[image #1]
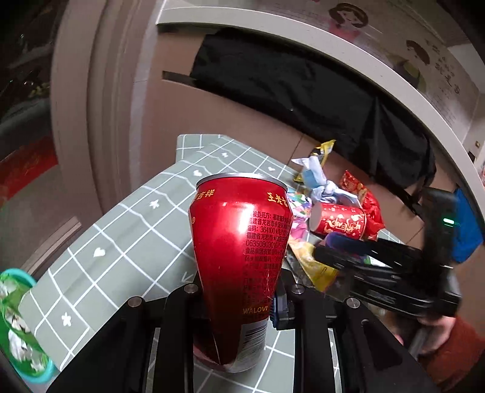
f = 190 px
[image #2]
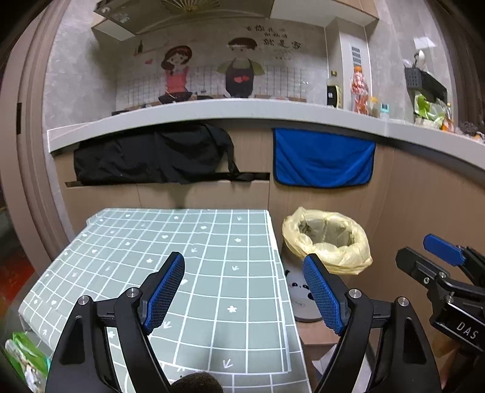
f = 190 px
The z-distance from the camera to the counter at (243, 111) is 46 cm.
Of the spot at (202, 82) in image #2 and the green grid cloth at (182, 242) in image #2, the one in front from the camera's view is the green grid cloth at (182, 242) in image #2.
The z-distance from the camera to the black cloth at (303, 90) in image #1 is 32 cm.
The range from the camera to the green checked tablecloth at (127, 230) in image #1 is 19 cm.
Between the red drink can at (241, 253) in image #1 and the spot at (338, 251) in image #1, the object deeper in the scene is the spot at (338, 251) in image #1.
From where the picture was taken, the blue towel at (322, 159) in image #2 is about 52 cm away.
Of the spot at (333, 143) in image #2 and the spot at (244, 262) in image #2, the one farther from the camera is the spot at (333, 143) in image #2.
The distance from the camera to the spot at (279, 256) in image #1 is 8 cm.
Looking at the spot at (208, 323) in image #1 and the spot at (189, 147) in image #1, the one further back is the spot at (189, 147) in image #1.
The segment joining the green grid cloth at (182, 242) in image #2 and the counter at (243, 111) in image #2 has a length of 37 cm.
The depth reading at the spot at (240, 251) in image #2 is 41 cm.
